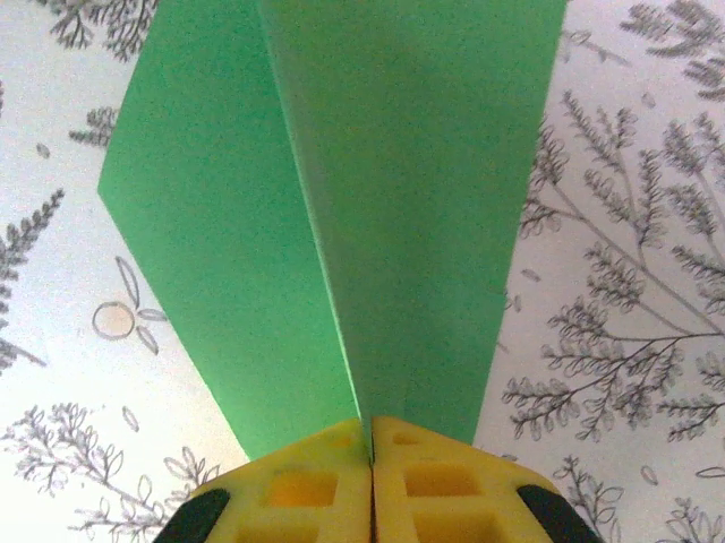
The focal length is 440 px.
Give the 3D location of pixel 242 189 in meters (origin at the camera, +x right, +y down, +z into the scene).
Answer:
(-0.028, -0.019, 0.101)

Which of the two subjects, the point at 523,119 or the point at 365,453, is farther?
the point at 523,119

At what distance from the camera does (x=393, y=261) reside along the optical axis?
0.105m

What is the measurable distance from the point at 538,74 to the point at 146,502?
13.8cm

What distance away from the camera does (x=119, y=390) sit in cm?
9.4

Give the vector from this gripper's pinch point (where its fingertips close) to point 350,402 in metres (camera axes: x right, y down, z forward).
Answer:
(-0.005, -0.006, 0.007)

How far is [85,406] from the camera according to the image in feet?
0.306

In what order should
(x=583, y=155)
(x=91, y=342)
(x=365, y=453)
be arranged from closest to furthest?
(x=365, y=453) < (x=91, y=342) < (x=583, y=155)

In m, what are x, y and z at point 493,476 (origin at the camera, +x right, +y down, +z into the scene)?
(0.019, 0.031, 0.066)

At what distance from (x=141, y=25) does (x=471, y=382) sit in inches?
4.52

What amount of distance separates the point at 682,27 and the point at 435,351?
4.55 inches

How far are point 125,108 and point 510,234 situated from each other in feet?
0.313

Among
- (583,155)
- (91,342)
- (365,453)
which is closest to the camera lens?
(365,453)

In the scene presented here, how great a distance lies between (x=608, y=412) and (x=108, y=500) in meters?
0.117

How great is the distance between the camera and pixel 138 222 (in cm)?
9.8

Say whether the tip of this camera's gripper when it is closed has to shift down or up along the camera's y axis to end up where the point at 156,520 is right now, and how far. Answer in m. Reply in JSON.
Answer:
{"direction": "down", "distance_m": 0.018}

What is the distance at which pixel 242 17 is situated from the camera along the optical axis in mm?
104

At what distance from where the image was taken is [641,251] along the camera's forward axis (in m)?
0.115

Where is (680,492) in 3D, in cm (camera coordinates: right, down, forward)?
(7.9, 5.6, 11.0)

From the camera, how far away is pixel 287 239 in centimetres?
10.1

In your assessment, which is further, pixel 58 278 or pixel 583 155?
pixel 583 155

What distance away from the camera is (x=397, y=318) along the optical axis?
10.4 centimetres

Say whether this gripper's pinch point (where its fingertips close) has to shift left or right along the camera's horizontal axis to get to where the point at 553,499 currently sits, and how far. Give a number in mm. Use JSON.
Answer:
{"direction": "right", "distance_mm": 24}

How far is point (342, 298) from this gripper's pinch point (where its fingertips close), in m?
0.031

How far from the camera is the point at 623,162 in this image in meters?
0.117
